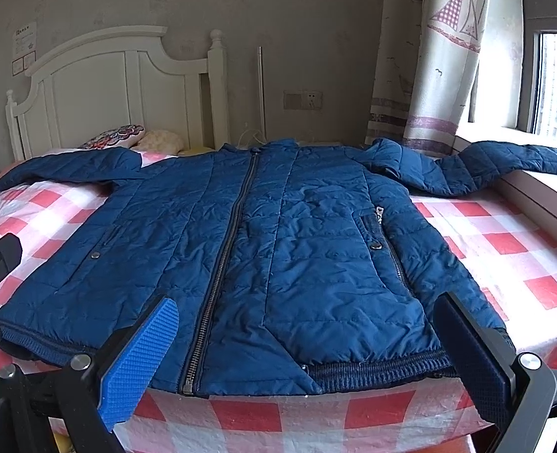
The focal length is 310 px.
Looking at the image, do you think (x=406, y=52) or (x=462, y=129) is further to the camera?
(x=406, y=52)

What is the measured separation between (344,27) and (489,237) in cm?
121.2

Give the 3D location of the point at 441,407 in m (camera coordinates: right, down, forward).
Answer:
(0.143, 0.167, 0.214)

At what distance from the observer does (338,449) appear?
0.242m

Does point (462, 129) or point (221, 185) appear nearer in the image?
point (221, 185)

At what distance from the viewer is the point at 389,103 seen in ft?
3.296

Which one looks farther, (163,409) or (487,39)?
(487,39)

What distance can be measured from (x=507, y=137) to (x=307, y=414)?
86.1 cm

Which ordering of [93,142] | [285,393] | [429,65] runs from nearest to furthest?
[285,393] → [429,65] → [93,142]

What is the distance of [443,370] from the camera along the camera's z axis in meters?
0.178

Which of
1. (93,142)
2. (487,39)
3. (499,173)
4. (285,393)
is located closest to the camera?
(285,393)

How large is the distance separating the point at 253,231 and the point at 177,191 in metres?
0.237

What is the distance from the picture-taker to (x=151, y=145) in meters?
1.210

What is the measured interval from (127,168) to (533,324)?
2.357ft

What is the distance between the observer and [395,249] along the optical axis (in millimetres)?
333

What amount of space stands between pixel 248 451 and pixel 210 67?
1.375 metres

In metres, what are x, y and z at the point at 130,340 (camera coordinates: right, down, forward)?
(-0.046, 0.035, 0.082)

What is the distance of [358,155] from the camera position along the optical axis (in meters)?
0.581

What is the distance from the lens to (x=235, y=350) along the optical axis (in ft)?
0.689

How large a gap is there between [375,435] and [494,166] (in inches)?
19.05

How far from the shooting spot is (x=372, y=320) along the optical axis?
0.722 ft

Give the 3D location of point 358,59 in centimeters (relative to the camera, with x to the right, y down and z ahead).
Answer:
(35.6, -76.3, 122.1)

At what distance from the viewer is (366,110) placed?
4.380ft
